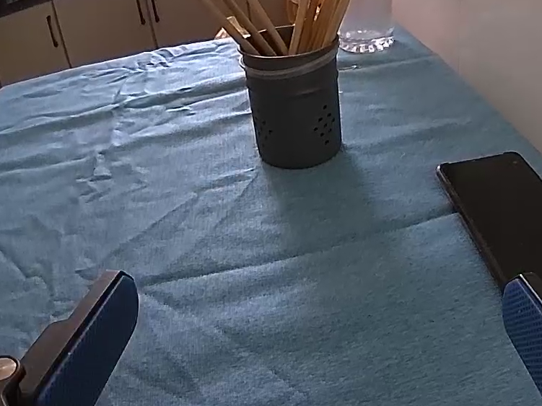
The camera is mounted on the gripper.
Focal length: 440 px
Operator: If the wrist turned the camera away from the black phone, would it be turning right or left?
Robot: left
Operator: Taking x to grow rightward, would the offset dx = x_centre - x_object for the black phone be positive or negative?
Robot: negative
